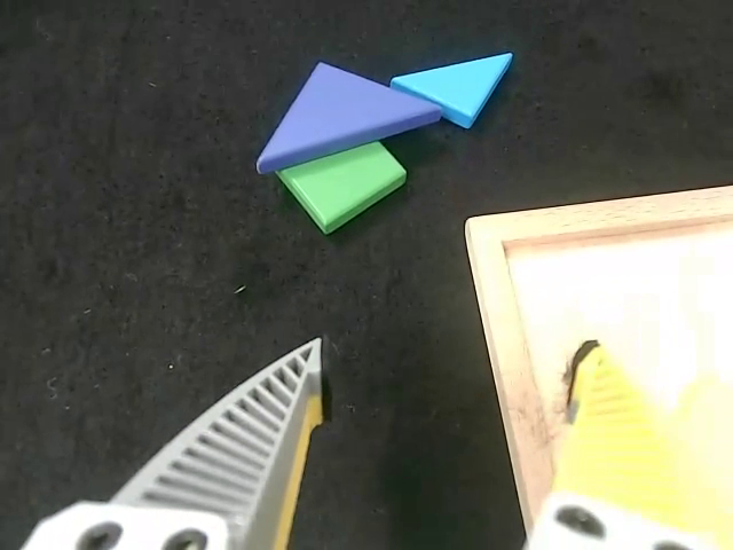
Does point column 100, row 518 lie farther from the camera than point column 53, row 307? nope
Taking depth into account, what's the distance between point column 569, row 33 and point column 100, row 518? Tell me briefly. Approximately 0.219 m.
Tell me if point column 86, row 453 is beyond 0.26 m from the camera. nope
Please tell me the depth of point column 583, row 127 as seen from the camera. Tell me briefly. 0.191 m or so.
